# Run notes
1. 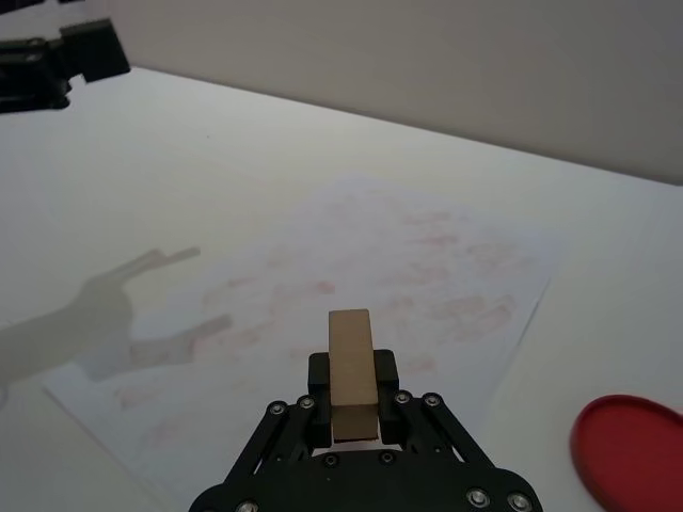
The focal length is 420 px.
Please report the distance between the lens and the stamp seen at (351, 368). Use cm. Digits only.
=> 16.6
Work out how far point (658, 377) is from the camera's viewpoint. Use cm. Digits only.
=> 23.0
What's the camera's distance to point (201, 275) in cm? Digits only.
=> 30.8
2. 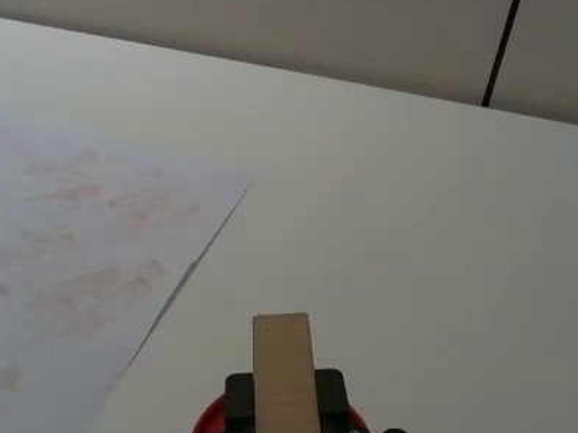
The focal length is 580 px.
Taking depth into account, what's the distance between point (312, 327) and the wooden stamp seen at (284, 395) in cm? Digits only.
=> 8.9
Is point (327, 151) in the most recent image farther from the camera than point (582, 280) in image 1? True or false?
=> True
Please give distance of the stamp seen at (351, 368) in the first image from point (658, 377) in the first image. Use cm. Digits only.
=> 18.5
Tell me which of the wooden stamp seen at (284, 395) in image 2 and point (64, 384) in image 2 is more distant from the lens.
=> point (64, 384) in image 2
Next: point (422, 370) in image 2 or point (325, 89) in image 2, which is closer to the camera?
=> point (422, 370) in image 2
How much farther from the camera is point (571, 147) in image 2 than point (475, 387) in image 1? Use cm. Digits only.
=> 13.3
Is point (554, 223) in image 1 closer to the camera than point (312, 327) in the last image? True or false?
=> False
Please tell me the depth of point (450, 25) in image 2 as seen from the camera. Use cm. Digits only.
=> 38.4
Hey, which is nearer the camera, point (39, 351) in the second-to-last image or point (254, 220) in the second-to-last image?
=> point (39, 351) in the second-to-last image
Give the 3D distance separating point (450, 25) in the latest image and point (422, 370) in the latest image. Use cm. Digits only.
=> 24.1
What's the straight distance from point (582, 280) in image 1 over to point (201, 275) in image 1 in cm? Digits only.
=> 27.1
